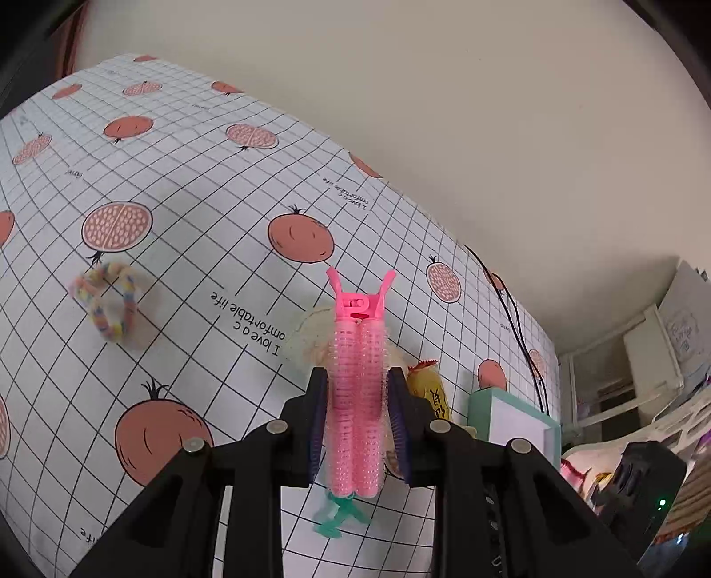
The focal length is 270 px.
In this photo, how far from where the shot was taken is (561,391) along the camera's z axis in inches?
19.51

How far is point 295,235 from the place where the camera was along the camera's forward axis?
0.255m

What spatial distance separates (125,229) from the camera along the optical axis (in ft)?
0.536

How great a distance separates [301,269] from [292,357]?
8.3 cm

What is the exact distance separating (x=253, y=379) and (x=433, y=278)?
0.250 meters

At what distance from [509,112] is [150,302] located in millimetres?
495

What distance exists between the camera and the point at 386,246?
319 mm

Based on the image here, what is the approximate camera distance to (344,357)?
0.113 metres

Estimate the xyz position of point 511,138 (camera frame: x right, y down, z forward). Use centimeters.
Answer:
(24.3, -25.9, 31.4)

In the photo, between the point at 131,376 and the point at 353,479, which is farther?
the point at 131,376

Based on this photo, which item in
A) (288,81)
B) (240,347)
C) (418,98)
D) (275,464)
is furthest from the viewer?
(288,81)

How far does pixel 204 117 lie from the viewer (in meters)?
0.265

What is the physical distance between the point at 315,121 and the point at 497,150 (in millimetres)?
308

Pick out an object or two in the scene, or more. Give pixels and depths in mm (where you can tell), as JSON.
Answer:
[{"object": "pastel scrunchie", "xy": [109, 303]}, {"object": "green clip", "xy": [340, 518], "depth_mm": 147}, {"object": "pink hair roller clip", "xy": [356, 356], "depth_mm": 114}]

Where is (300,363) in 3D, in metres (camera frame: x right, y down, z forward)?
(-0.040, 0.043, 0.196)

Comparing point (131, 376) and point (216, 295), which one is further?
point (216, 295)

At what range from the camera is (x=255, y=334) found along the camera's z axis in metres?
0.193

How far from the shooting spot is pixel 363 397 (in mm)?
110
